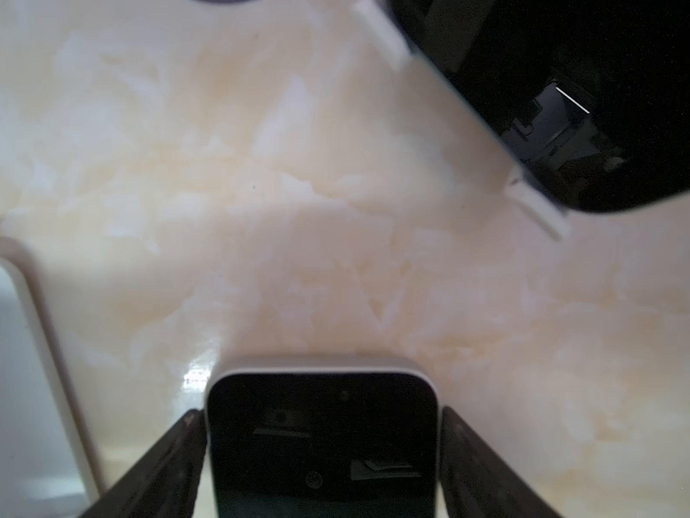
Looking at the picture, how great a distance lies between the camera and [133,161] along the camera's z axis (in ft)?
0.273

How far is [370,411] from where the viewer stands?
88mm

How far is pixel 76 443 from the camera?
8.9 cm

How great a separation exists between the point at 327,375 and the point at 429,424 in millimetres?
34

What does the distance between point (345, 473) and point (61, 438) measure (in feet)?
0.310

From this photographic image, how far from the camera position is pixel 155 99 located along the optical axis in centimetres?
8.1

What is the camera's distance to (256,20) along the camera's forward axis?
3.18 inches

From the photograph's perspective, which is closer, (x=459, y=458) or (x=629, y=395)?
(x=459, y=458)

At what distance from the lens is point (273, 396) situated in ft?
0.283

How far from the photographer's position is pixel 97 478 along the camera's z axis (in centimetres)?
9.6

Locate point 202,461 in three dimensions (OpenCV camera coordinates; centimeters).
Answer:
(-4.8, 6.3, 9.1)

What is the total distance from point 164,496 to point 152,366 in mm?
37

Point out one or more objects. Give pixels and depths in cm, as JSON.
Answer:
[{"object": "phone", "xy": [324, 443], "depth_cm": 8.9}]

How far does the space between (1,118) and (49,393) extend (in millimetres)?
82

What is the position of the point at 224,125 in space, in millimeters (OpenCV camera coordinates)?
(-37, -37, 84)

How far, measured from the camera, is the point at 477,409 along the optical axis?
0.330 feet
